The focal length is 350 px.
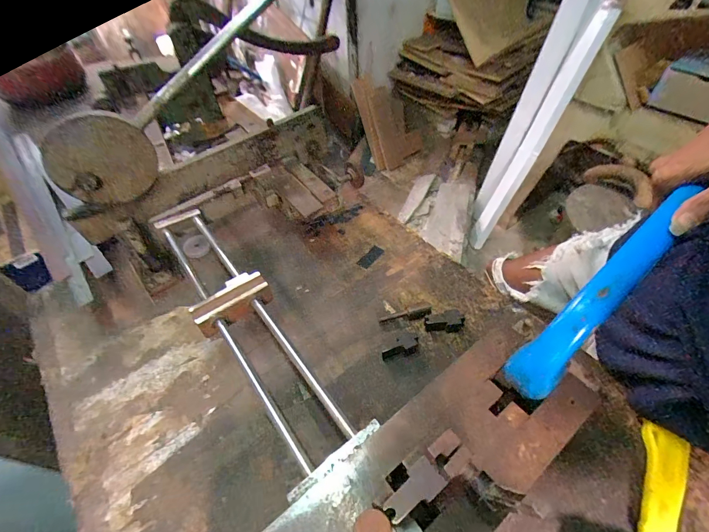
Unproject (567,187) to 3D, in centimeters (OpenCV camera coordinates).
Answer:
(101.6, -37.6, 164.6)

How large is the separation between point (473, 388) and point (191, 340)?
406 millimetres

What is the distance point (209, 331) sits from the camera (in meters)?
0.43

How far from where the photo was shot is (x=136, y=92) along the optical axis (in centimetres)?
83.5

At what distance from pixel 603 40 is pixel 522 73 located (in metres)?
0.87

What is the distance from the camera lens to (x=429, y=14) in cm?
220.8

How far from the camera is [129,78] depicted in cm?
81.2

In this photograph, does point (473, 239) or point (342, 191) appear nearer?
point (342, 191)

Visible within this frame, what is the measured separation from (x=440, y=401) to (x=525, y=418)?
0.07 metres

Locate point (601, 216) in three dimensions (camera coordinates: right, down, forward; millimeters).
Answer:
(840, -168, 1173)

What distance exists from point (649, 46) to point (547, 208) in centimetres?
74.5

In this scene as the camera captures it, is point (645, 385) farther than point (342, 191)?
No

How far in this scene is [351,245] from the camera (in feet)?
2.04

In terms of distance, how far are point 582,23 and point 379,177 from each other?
119.5 centimetres

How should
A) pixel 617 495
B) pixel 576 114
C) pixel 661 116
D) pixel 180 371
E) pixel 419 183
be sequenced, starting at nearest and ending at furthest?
pixel 617 495, pixel 180 371, pixel 661 116, pixel 576 114, pixel 419 183

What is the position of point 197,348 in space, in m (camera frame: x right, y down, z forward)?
(-0.232, 0.122, 0.508)

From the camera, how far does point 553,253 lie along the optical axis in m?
0.61

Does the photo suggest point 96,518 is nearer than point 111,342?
Yes

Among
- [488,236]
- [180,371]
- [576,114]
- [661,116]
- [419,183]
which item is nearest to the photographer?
[180,371]

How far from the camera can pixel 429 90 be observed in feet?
7.00

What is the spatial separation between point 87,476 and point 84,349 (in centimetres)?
19.5

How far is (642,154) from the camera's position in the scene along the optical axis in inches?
48.55

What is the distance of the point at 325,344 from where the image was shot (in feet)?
1.65
